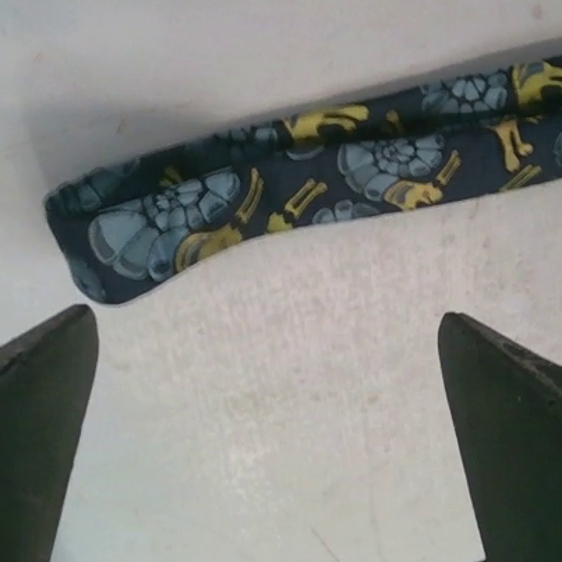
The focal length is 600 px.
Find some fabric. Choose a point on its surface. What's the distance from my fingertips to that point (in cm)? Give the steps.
Where the fingertips would meet: pixel (263, 325), depth ≈ 14.9 cm
Fabric: pixel (476, 134), depth ≈ 24.8 cm
Ahead = object depth - fingertip depth = 24.8 - 14.9 = 9.9 cm
Right of the fingertips ≈ 8.7 cm
Down from the fingertips ≈ -6.7 cm
Distance = sqrt(ahead^2 + right^2 + down^2) = sqrt(9.9^2 + 8.7^2 + (-6.7)^2) = 14.8 cm
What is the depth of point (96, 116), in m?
0.23
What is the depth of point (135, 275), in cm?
20.4
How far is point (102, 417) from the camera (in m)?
0.27
